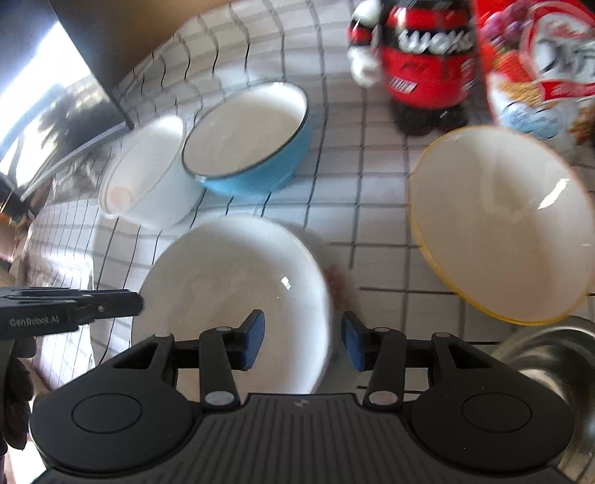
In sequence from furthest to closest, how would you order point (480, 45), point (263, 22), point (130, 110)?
1. point (130, 110)
2. point (263, 22)
3. point (480, 45)

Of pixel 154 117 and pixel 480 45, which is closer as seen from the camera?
pixel 480 45

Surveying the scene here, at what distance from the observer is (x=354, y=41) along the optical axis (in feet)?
0.612

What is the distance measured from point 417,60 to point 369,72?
0.046 metres

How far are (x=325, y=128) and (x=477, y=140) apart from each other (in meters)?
0.190

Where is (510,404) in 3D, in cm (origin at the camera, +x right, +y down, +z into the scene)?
(4.7, 3.4, 4.2)

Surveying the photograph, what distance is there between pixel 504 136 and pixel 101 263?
1.542ft

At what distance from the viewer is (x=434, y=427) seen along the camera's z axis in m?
0.041

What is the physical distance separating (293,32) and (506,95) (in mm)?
255

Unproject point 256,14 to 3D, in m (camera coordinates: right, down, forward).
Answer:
(-0.056, -0.288, 0.242)

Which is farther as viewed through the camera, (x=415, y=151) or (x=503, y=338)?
(x=415, y=151)

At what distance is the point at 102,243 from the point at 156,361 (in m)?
0.346

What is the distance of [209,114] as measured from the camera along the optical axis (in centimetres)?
29.3

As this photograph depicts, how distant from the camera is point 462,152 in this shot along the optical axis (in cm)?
17.8

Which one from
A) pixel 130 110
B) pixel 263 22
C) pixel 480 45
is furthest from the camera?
pixel 130 110

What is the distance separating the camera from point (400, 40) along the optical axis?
0.543 feet

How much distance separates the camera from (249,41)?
278mm

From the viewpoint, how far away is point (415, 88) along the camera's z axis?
0.645ft

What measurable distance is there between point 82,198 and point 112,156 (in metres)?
0.102

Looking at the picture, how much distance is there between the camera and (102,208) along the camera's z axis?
0.949ft

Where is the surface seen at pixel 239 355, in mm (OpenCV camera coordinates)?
(-23, 38, 96)

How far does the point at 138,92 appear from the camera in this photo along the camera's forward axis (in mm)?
324

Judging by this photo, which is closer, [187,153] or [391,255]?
[391,255]
